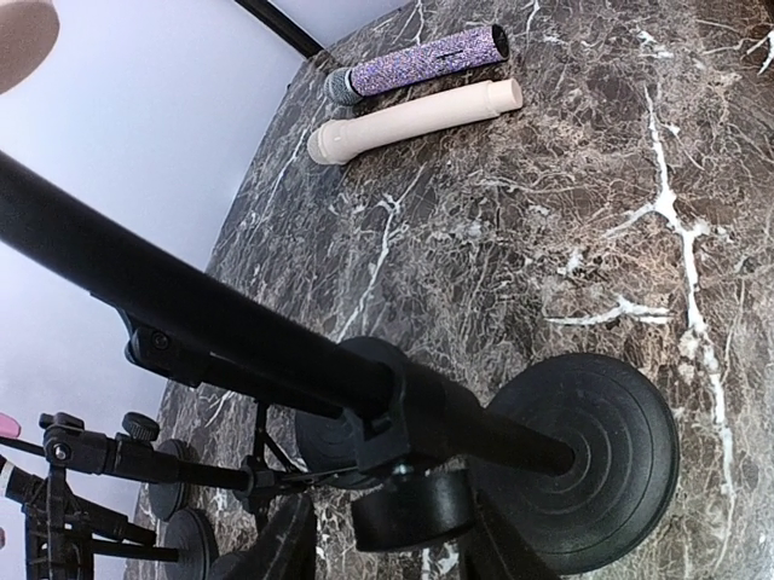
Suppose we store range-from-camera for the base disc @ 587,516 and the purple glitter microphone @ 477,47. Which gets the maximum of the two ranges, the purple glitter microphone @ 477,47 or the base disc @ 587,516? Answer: the purple glitter microphone
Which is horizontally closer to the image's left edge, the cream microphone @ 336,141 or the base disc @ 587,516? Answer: the cream microphone
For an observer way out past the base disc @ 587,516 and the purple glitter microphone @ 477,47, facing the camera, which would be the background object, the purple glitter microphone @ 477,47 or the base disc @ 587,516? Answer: the base disc
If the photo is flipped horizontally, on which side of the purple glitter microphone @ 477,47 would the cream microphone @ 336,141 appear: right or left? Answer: right
